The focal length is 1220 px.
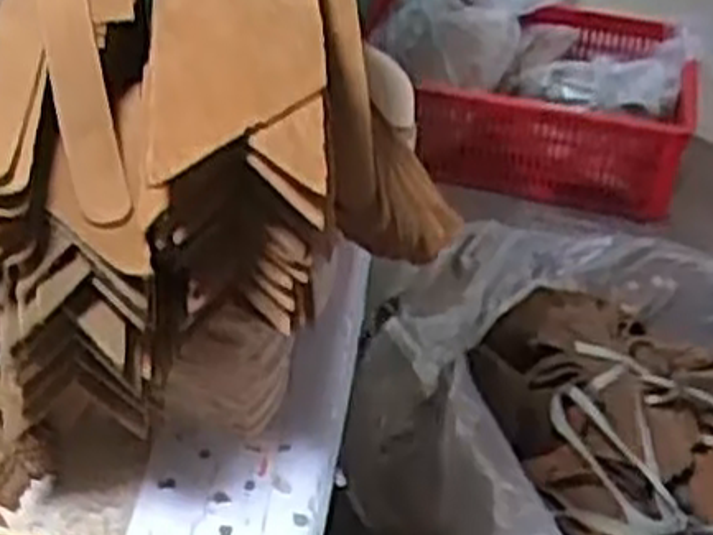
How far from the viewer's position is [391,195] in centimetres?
45.9

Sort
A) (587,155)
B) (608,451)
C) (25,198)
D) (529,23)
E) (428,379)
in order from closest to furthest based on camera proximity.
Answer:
(25,198), (428,379), (608,451), (587,155), (529,23)

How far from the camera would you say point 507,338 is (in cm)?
82.2

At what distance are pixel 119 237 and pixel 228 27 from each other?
0.244 ft

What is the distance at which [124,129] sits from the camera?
15.37 inches

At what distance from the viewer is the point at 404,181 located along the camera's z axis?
0.472 metres

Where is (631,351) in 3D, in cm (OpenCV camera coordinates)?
(18.4, 5.7, 83.8)

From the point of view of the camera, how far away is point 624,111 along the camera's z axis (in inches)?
83.39

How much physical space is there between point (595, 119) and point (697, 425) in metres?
1.327

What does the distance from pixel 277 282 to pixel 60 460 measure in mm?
115

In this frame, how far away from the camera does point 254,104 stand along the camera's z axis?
38.4 centimetres

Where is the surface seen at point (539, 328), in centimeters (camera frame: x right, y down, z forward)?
(12.2, 4.1, 83.1)

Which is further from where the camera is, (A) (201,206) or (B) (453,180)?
(B) (453,180)

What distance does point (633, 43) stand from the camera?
2.298m

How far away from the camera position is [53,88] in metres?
0.377

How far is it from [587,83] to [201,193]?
6.275ft

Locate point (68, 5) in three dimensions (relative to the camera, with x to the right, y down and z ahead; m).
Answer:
(-0.092, -0.084, 0.385)

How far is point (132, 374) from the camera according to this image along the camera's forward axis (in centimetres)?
38.5

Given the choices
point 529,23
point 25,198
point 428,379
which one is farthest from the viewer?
point 529,23

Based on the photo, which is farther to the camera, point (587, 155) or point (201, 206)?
point (587, 155)

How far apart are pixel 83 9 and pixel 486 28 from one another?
6.194 feet

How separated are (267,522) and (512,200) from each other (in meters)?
1.697

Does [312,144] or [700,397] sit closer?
[312,144]
